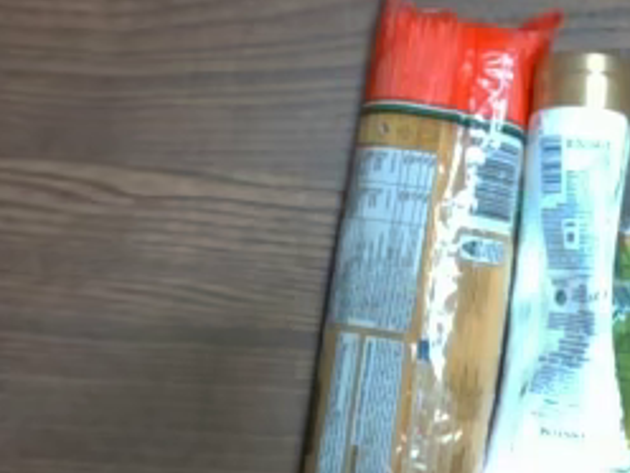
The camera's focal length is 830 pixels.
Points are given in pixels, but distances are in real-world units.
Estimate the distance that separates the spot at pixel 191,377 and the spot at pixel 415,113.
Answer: approximately 0.16 metres
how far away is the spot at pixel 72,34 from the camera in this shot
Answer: approximately 0.42 metres
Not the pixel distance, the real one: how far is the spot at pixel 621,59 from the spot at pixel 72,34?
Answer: approximately 0.25 metres
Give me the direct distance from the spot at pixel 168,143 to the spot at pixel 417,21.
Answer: approximately 0.13 metres
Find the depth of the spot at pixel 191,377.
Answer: approximately 0.40 metres
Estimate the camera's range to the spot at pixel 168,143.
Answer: approximately 0.41 metres
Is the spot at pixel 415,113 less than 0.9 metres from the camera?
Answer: yes
